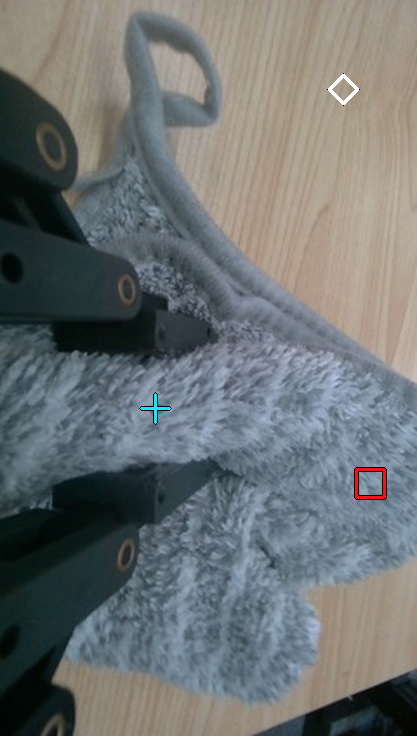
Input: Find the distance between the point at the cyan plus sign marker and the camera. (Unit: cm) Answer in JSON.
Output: {"value_cm": 7.7}
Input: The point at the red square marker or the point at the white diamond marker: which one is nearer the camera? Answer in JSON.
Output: {"value": "point at the red square marker"}
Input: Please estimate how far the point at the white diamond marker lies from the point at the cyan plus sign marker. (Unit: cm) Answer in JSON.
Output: {"value_cm": 14.4}
